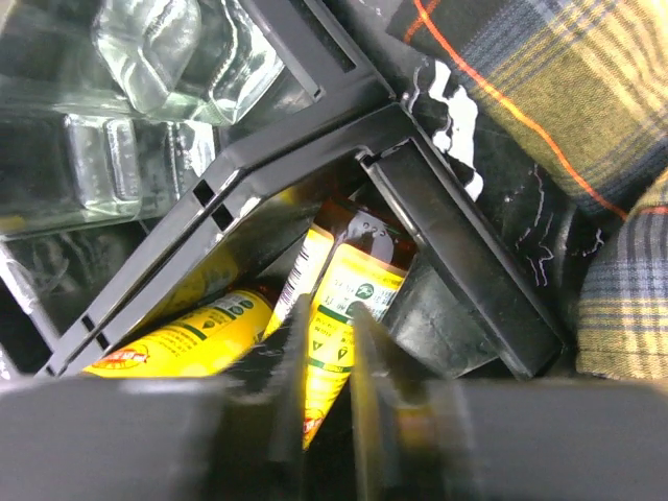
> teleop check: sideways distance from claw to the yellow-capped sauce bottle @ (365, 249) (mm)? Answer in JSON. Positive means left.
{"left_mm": -12}
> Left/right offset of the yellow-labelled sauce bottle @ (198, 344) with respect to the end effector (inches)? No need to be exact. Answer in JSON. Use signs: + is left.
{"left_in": 2}
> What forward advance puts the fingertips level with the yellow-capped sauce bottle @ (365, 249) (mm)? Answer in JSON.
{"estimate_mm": 13}
